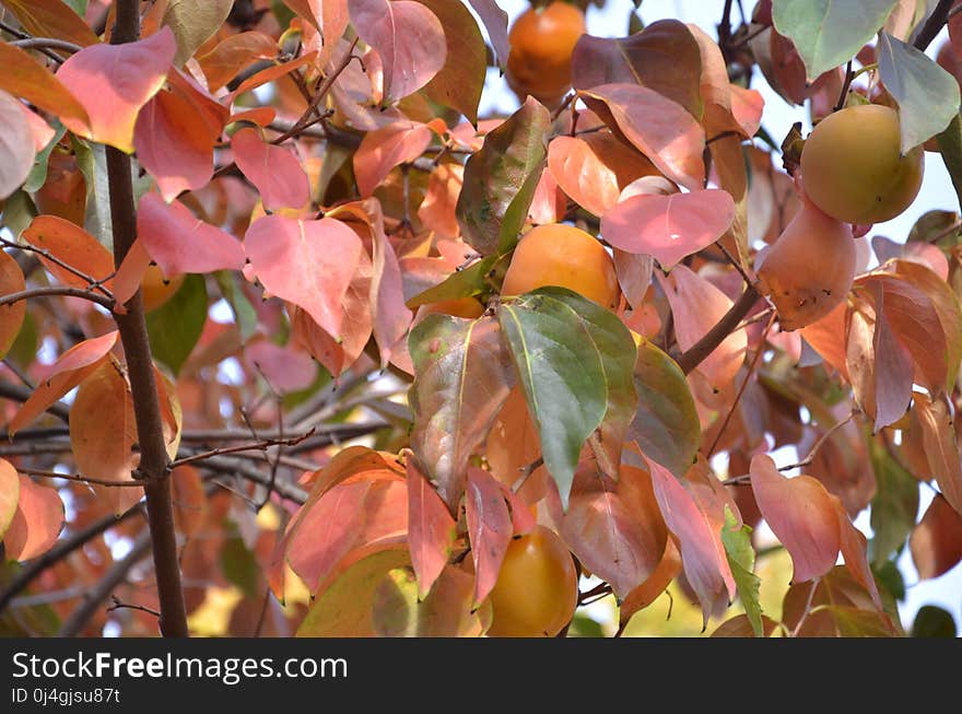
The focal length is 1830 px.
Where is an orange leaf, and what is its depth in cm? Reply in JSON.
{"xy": [426, 529], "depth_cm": 95.3}
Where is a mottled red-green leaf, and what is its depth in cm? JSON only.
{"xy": [456, 395], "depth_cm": 96.6}
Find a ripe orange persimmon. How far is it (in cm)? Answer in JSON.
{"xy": [860, 165], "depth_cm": 98.6}
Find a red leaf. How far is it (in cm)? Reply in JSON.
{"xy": [693, 539], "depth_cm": 98.1}
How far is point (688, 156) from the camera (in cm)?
106.9
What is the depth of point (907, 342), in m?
1.124
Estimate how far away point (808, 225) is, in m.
1.037
